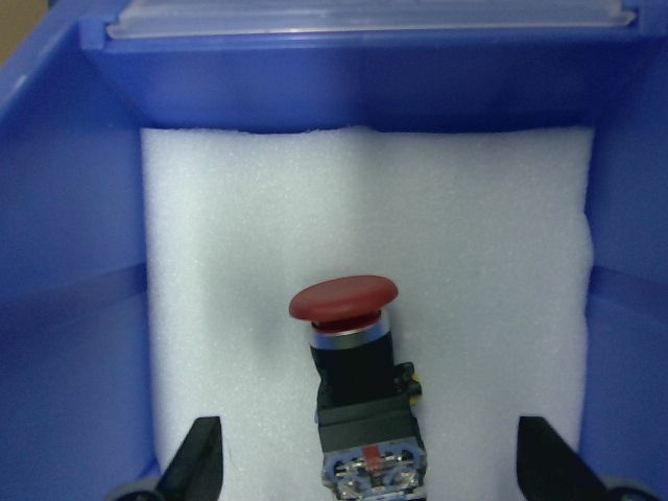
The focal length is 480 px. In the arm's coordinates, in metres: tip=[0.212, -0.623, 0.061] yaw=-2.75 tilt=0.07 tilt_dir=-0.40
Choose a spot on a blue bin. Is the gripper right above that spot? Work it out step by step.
Blue bin: at (79, 88)
Going straight down, the gripper lands at: (374, 421)
Offset right in the picture ≈ -0.090 m
Offset up in the picture ≈ 0.111 m
Picture right, in the arm's axes = (cos(yaw), sin(yaw)) = (cos(-2.75), sin(-2.75)) = (-0.924, -0.382)
Picture up, in the arm's axes = (-sin(yaw), cos(yaw)) = (0.382, -0.924)
Move = offset right × picture right + offset up × picture up = -0.090 × (-0.924, -0.382) + 0.111 × (0.382, -0.924) = (0.126, -0.068) m
Target = tip + move = (0.212, -0.623) + (0.126, -0.068) = (0.338, -0.691) m
Distance to move = √(0.126² + (-0.068)²) = 0.143 m
Lined up (within 0.02 m)? 0.143 ≥ 0.02, so no
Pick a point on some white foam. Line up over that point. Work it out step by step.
White foam: at (472, 219)
Going straight down, the gripper lands at: (374, 421)
Offset right in the picture ≈ 0.039 m
Offset up in the picture ≈ 0.067 m
Picture right, in the arm's axes = (cos(yaw), sin(yaw)) = (cos(-2.75), sin(-2.75)) = (-0.924, -0.382)
Picture up, in the arm's axes = (-sin(yaw), cos(yaw)) = (0.382, -0.924)
Move = offset right × picture right + offset up × picture up = 0.039 × (-0.924, -0.382) + 0.067 × (0.382, -0.924) = (-0.010, -0.077) m
Target = tip + move = (0.212, -0.623) + (-0.010, -0.077) = (0.202, -0.700) m
Distance to move = √((-0.010)² + (-0.077)²) = 0.078 m
Lined up already (within 0.02 m)? 0.078 ≥ 0.02, so no
